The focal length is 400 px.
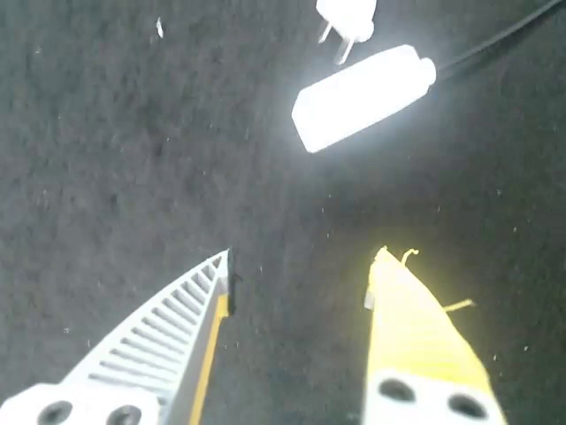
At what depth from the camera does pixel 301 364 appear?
18.9 cm

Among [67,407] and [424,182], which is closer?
[67,407]

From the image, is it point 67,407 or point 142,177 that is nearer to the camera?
point 67,407

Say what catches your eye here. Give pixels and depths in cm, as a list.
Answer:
- plug (347, 19): 16.6 cm
- block (363, 95): 14.7 cm

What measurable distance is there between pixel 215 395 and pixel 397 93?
6.16 inches

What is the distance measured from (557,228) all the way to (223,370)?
0.540 feet

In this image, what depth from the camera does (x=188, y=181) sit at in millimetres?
185

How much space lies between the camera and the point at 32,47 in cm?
18.6

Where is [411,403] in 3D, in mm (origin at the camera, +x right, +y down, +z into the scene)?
(25, 35, 71)

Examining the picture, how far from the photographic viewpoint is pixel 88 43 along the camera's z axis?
18.4cm

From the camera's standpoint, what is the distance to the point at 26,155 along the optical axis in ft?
0.623

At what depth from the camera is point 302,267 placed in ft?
0.608

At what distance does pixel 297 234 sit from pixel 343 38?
8.8 cm

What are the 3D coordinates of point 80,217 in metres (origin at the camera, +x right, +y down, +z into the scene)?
(-0.090, 0.005, 0.190)

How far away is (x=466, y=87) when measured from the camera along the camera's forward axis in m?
0.176

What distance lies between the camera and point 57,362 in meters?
0.197

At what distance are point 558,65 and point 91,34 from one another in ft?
0.680
